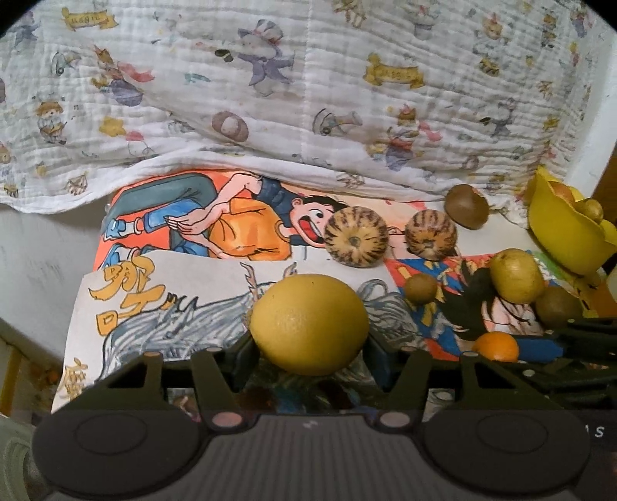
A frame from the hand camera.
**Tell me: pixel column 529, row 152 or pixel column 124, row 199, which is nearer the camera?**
pixel column 124, row 199

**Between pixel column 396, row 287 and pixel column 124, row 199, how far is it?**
26 cm

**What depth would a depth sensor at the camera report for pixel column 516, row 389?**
6 cm

